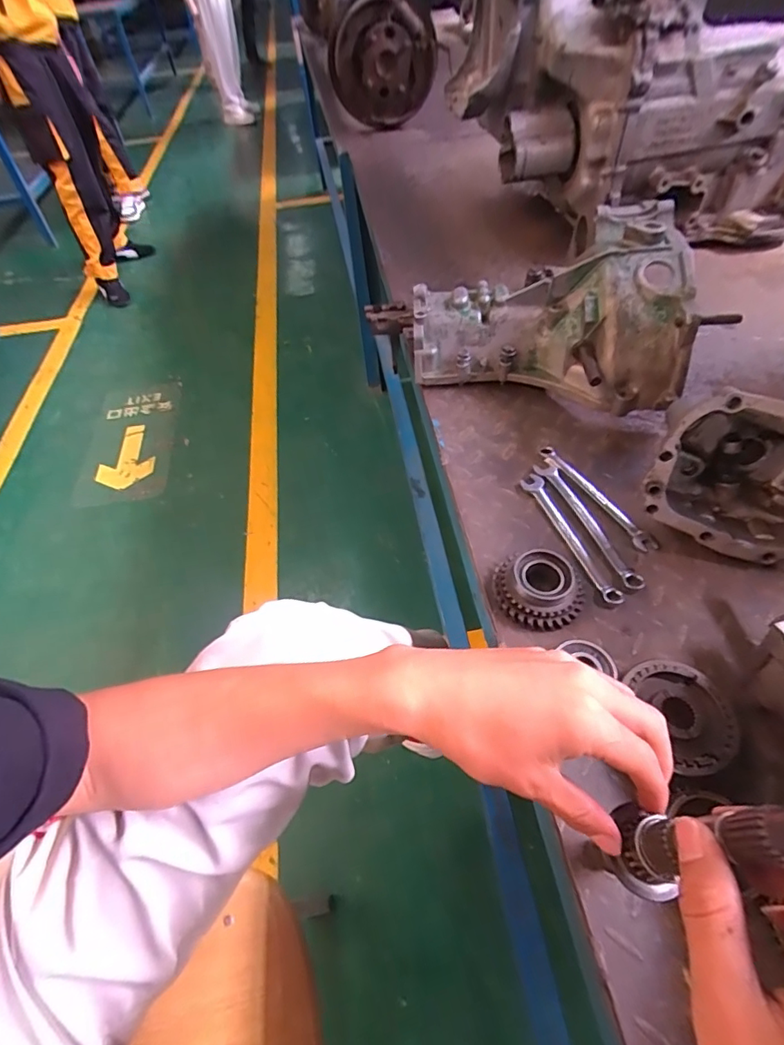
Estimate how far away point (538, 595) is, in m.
0.406
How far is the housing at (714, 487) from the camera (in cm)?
43.4
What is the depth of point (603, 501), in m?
0.482
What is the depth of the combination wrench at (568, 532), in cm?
47.0
